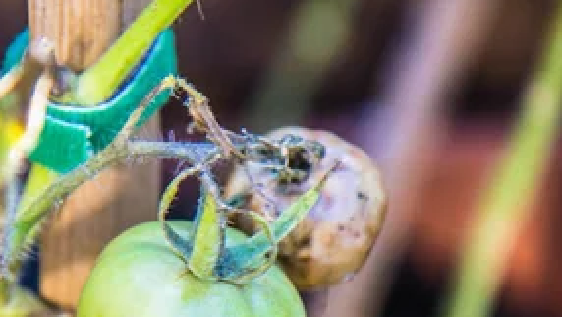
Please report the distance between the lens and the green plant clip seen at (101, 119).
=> 33.1 cm.
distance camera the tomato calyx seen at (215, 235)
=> 31.1 cm.
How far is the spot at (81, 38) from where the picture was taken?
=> 34.3 cm.
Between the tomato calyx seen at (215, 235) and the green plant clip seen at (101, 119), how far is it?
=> 3.6 cm.
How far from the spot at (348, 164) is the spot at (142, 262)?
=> 4.9 cm.
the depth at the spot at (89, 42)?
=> 34.4 cm.
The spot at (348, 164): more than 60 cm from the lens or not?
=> No.
